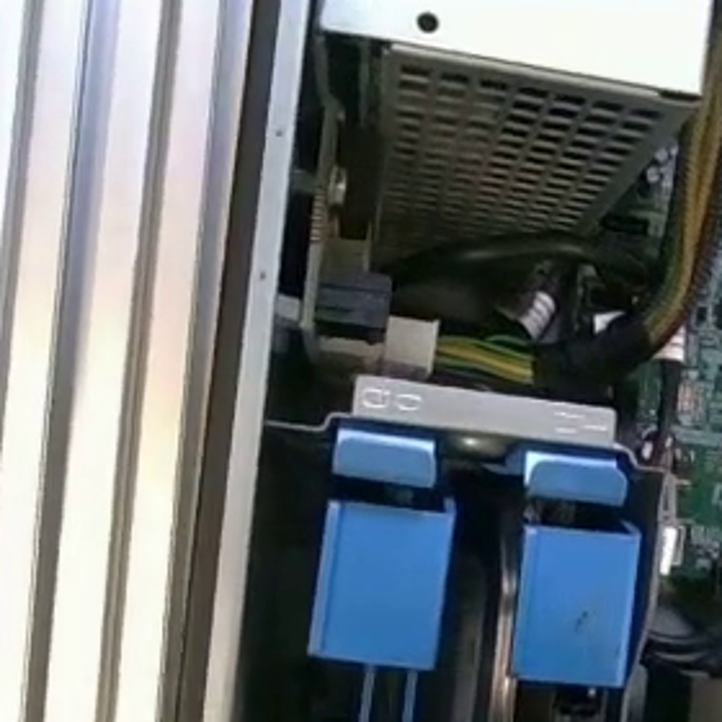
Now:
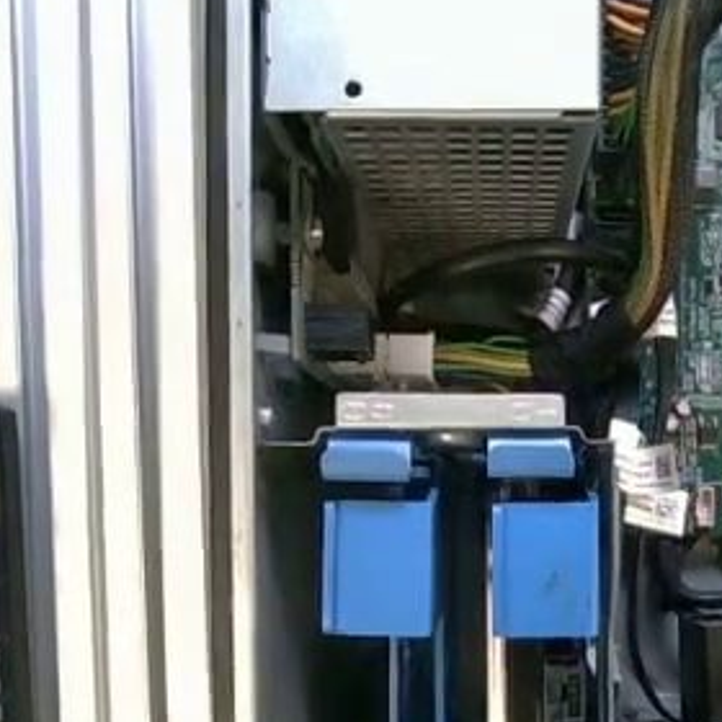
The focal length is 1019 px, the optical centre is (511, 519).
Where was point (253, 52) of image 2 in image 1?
out of view
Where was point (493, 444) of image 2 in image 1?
[534, 458]
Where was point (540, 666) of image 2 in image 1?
[547, 714]
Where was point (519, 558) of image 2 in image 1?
[547, 590]
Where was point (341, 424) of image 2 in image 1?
[359, 412]
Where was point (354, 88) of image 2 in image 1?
[429, 22]
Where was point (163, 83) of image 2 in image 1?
[129, 1]
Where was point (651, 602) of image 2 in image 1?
hidden
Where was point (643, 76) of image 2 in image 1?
hidden
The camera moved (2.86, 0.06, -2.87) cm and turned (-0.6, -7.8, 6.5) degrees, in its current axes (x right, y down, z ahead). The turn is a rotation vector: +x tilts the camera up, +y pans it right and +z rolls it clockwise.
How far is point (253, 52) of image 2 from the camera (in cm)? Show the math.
In image 1: out of view, so can't triangulate
Depth by eye ≈ 18.7 cm
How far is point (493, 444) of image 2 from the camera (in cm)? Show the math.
In image 1: (534, 458)
Lens distortion: small
Corrected for the turn = (534, 458) rotated by (0.6, 7.8, -6.5) degrees = (666, 436)
Disparity in x = 666 - 493 = 173 px
Pixels from centre = 666 - 511 = 155 px
Depth = (focal length · move right - pixels from centre · move ahead) / disparity = (1019 · 2.86 - 155 · (-2.87)) / 173 = (2914.34 - (-444.85)) / 173 = 3359.19 / 173 = 19.4 cm
